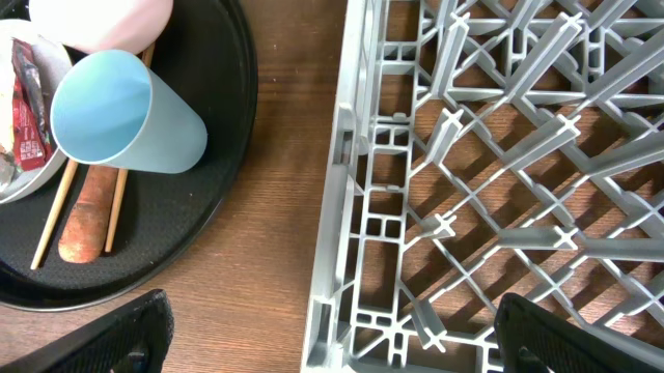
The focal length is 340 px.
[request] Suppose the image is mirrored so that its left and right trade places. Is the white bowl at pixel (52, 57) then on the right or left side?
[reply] Right
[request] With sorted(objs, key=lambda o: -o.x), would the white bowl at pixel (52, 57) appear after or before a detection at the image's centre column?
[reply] After
